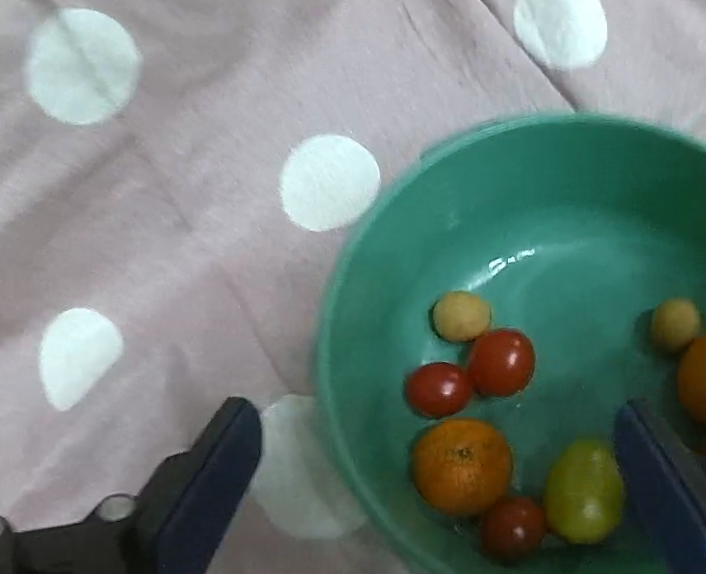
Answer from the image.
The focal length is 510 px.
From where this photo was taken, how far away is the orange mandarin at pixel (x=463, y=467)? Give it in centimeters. about 19 cm
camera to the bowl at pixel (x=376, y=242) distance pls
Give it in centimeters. about 21 cm
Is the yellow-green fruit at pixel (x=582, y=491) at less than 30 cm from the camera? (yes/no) yes
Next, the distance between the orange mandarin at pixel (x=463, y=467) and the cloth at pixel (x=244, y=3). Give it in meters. about 0.29 m
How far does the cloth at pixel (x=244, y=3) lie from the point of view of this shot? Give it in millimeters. about 284 mm
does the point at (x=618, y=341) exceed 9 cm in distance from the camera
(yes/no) yes
